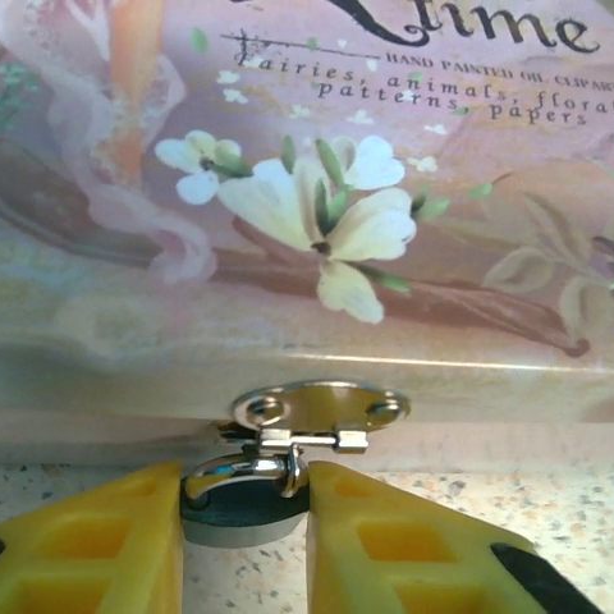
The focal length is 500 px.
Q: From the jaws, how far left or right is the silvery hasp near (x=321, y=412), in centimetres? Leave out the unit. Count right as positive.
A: +1.0
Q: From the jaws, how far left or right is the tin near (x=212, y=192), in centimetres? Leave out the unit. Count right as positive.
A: -0.5
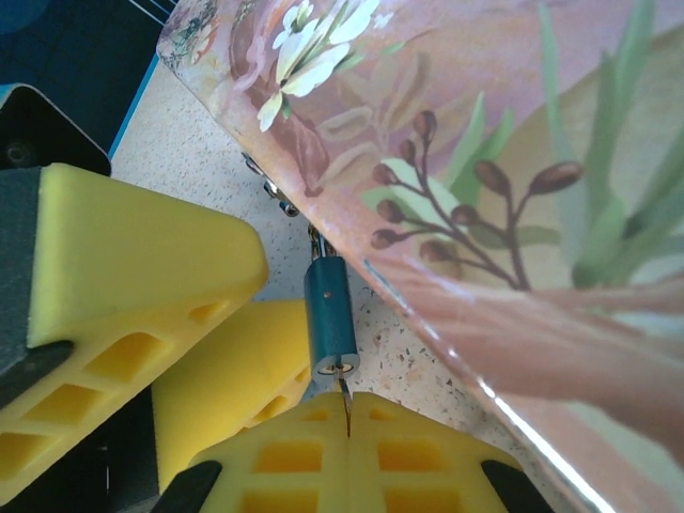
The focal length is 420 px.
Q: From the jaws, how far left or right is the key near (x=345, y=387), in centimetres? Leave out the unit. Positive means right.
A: -0.1
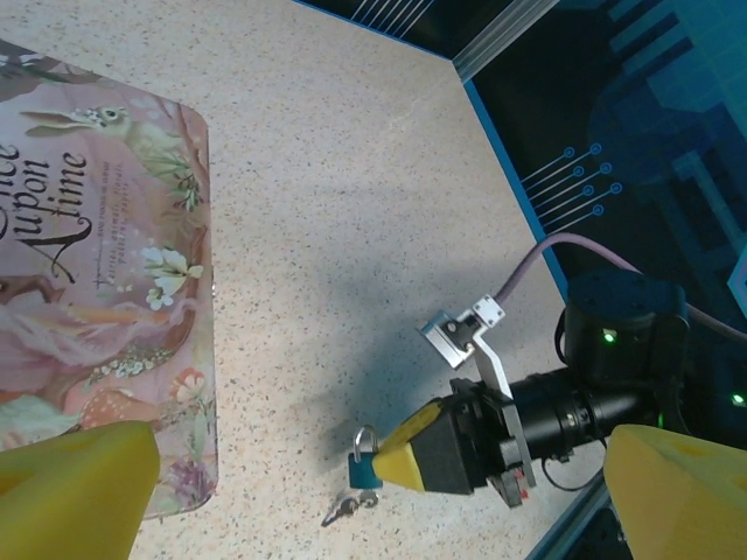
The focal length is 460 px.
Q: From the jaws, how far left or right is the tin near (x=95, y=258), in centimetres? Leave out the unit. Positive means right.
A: -14.4
